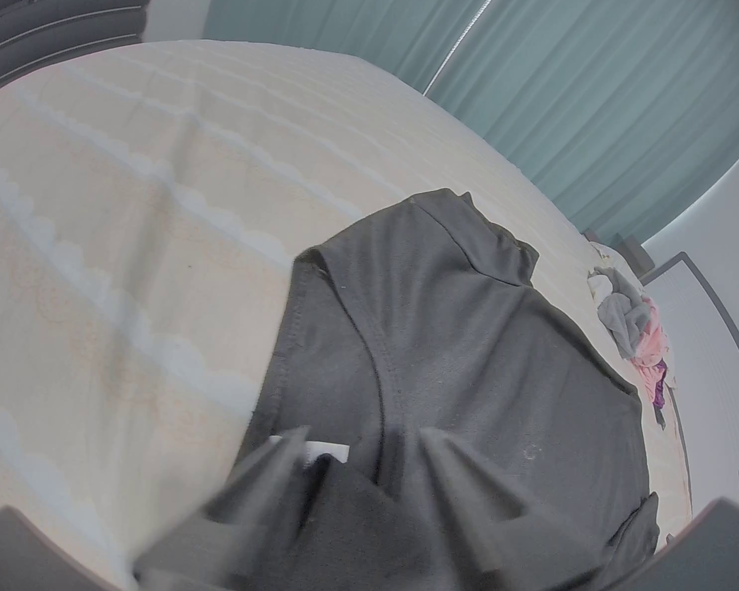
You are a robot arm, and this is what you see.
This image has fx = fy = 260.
> how far is it pixel (513, 279) to pixel (343, 340)
[millimeters]
about 223 mm
> Pixel (513, 279) — depth (millimeters)?
about 265 mm
> At what distance from the camera does pixel (377, 414) appear (millimeters)?
about 115 mm
> Compute the norm of the vector from pixel (411, 401) to pixel (537, 203). [millimeters]
about 869 mm
> What distance separates pixel (163, 502) from the camera (millimeters)?
about 59 mm
> Range to pixel (343, 340) (millimeters)?
about 129 mm
